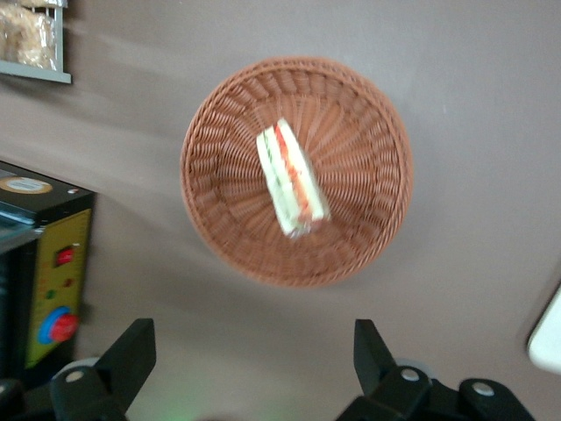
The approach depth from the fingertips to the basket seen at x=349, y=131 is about 30.2 cm.
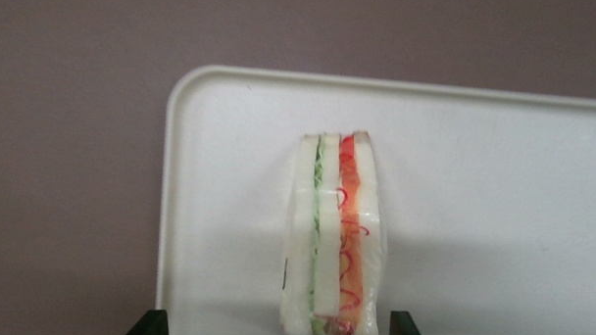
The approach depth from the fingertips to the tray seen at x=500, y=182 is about 12.0 cm.
